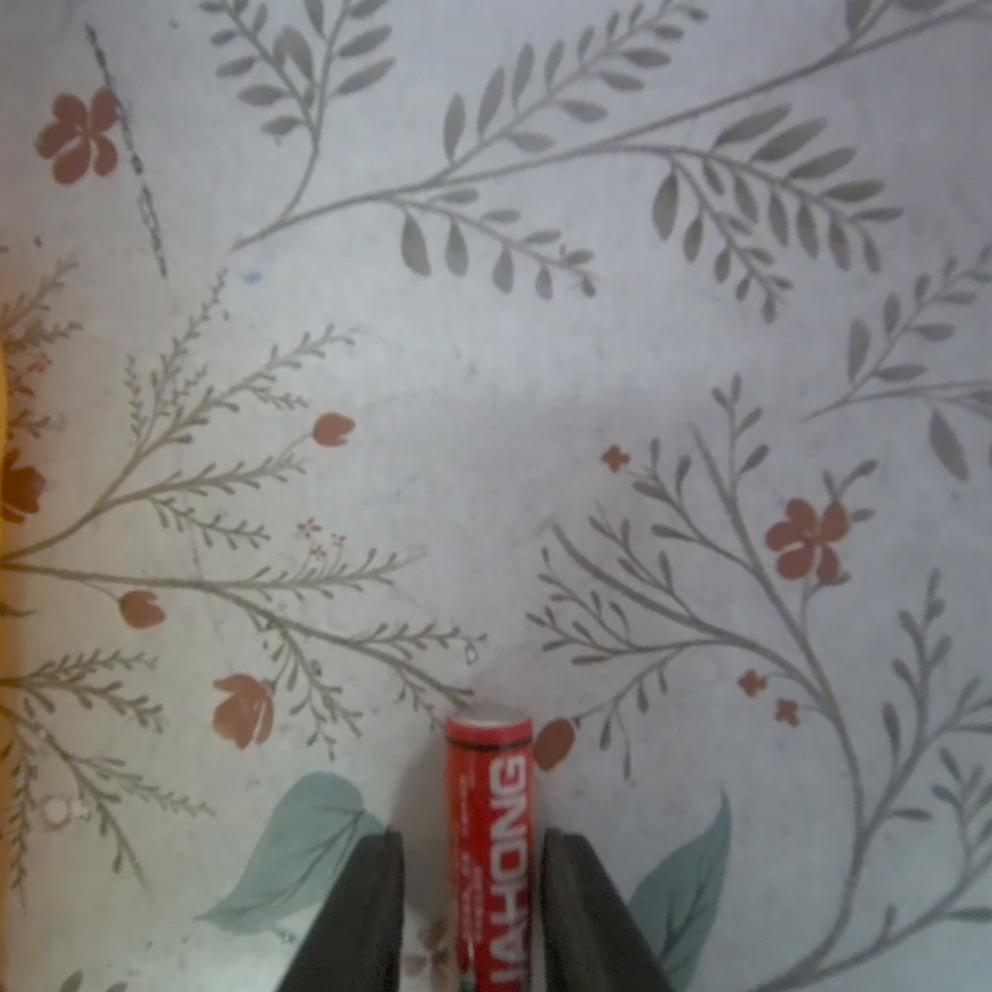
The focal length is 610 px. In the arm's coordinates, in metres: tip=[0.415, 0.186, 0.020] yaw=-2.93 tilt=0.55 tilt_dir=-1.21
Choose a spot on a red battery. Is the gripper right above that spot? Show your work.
Red battery: at (488, 777)
Spot straight below the gripper: (473, 874)
Gap right in the image ≈ 0.002 m
Gap up in the image ≈ 0.016 m
Image right, in the arm's axes = (cos(yaw), sin(yaw)) = (cos(-2.93), sin(-2.93)) = (-0.978, -0.210)
Image up, in the arm's axes = (-sin(yaw), cos(yaw)) = (0.210, -0.978)
Move = gap right × image right + gap up × image up = 0.002 × (-0.978, -0.210) + 0.016 × (0.210, -0.978) = (0.001, -0.016) m
Target = tip + move = (0.415, 0.186) + (0.001, -0.016) = (0.416, 0.170) m
Length of the move = √(0.001² + (-0.016)²) = 0.016 m
Lined up (within 0.02 m)? 0.016 < 0.02, so yes
